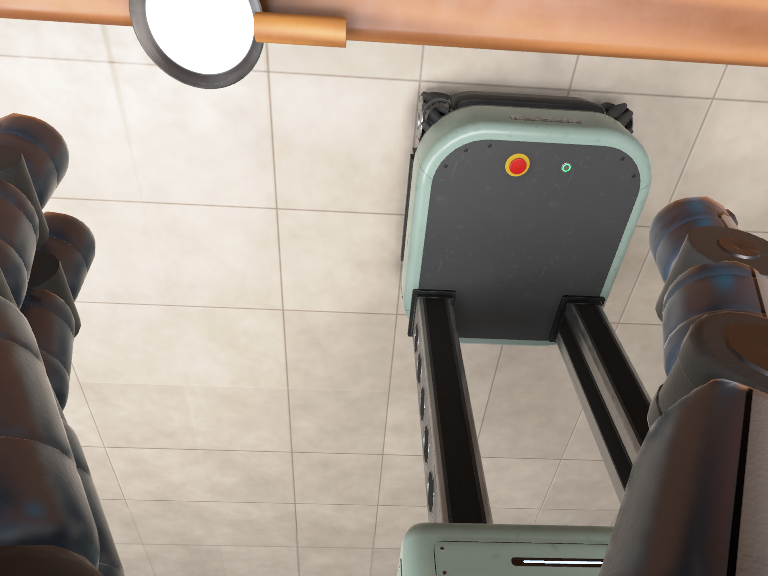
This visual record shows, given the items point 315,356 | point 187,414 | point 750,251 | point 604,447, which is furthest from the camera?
point 187,414

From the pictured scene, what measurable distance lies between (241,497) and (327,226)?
1.32m

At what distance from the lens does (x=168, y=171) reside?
134.0 centimetres

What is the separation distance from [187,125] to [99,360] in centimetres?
87.8

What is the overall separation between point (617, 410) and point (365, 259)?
0.76 metres

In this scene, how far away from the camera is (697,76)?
1222 millimetres

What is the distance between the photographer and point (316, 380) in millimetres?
1788

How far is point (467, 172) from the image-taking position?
1.07m

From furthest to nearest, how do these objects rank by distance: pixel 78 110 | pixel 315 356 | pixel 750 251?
1. pixel 315 356
2. pixel 78 110
3. pixel 750 251

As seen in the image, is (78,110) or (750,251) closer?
(750,251)

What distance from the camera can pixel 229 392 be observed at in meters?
1.82

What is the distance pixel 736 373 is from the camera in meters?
0.07

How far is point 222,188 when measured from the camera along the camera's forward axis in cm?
137.0

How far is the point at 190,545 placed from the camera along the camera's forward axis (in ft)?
7.87

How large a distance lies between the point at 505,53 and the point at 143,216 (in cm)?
97.9

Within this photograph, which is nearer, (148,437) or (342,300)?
(342,300)

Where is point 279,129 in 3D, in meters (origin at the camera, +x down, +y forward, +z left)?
(-0.375, 1.281, 0.247)

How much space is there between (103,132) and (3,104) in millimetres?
217

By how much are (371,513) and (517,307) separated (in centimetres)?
138.4

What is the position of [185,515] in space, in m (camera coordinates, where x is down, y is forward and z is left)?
(0.947, 2.256, 0.826)

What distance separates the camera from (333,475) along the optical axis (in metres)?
2.10

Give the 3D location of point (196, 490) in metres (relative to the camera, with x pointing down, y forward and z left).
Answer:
(0.804, 2.151, 0.744)

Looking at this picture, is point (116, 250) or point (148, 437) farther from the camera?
point (148, 437)
